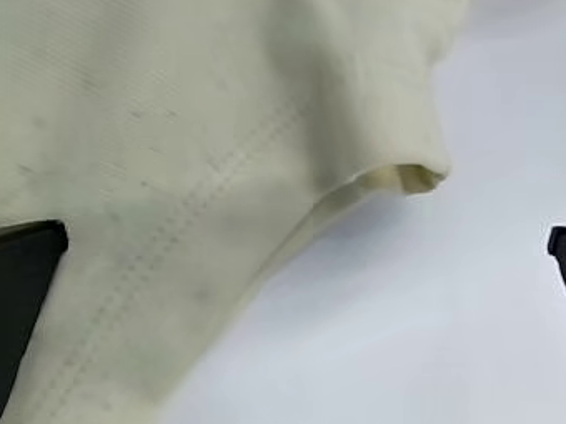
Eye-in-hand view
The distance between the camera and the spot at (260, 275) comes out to 102 millimeters.
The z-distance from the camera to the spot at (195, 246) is 100 millimeters.
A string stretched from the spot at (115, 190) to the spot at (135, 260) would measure 15 millimeters.
